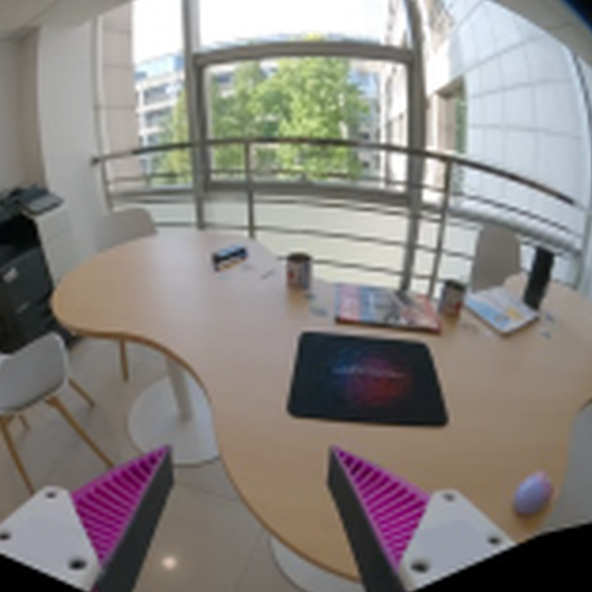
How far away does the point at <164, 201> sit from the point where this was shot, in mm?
2429 mm
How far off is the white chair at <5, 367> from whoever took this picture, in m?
0.944 m
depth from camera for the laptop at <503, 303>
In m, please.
0.900 m
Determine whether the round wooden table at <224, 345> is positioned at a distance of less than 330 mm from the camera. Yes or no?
no
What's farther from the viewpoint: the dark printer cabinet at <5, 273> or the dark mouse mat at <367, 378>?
the dark printer cabinet
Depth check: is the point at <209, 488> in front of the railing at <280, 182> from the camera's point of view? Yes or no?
yes
